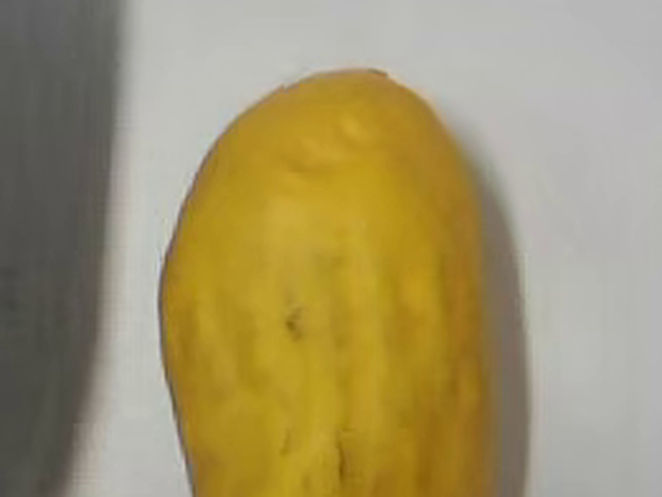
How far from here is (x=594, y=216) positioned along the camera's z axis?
0.24 meters

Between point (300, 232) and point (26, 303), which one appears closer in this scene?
point (300, 232)

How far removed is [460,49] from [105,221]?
77 millimetres

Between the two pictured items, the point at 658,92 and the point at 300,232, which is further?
the point at 658,92

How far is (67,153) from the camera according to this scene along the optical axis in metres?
0.25

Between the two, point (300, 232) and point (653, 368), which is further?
point (653, 368)

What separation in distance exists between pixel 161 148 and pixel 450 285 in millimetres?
78

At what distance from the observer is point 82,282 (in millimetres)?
246

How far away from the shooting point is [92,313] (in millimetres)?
246

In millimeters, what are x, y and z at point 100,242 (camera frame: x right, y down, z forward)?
(-46, -1, 247)

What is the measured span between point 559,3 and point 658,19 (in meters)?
0.02

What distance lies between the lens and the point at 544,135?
24.0 centimetres

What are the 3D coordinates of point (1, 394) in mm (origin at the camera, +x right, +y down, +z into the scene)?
(-66, 29, 246)

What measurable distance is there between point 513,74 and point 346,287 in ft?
0.24

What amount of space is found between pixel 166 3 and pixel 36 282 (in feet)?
0.20

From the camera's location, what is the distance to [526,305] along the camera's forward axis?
0.24 m

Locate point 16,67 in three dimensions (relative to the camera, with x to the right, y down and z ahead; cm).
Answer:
(-6.3, -3.6, 25.2)

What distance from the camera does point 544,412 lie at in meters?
0.23

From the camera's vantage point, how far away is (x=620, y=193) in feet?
0.78

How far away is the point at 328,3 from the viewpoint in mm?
247

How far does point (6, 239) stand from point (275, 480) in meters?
0.09
